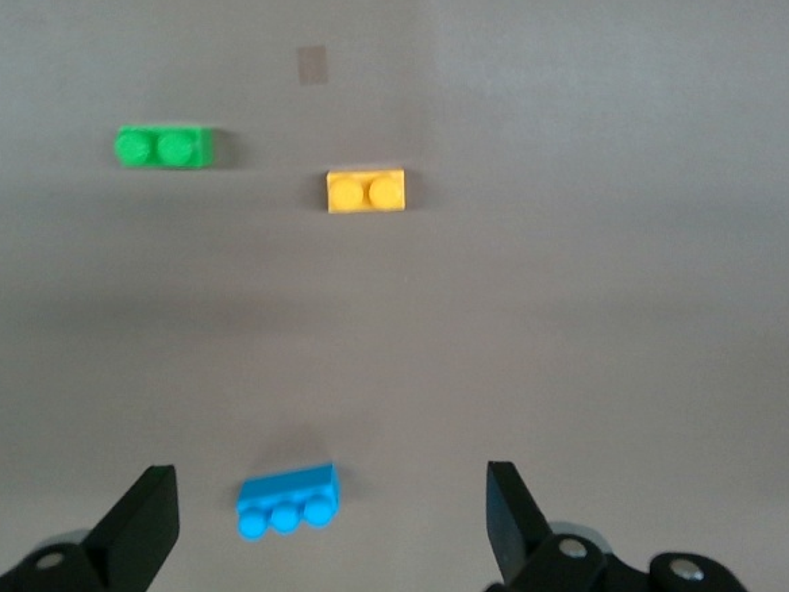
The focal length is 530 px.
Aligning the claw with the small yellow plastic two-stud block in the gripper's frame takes 0.3 centimeters right and 10.6 centimeters up.
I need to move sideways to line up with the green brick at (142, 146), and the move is 16.5 centimeters left.
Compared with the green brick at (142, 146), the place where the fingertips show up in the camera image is lower.
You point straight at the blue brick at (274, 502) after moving 7.9 centimeters left and 18.5 centimeters down.
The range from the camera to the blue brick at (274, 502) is 50.1 centimeters.
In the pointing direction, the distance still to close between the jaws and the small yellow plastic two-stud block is 26.0 centimeters.
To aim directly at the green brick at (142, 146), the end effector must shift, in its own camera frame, up.
